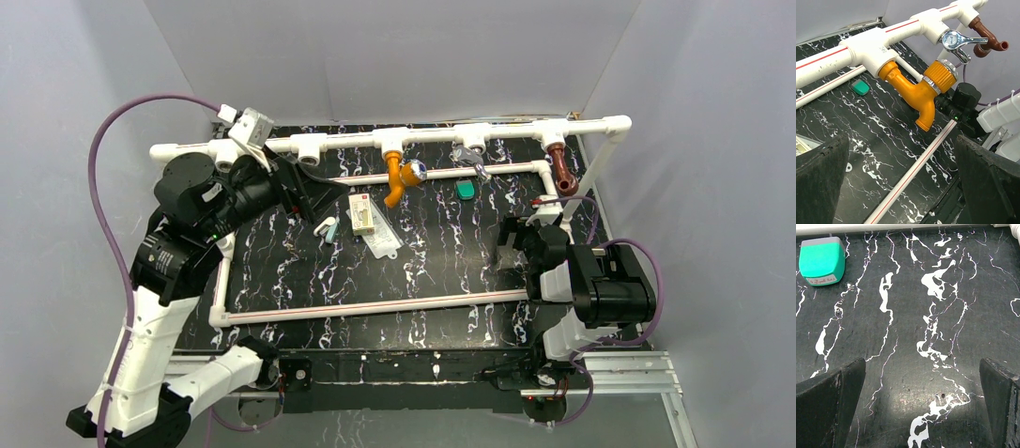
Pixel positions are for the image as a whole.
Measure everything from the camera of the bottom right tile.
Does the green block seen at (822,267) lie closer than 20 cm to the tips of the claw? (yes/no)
yes
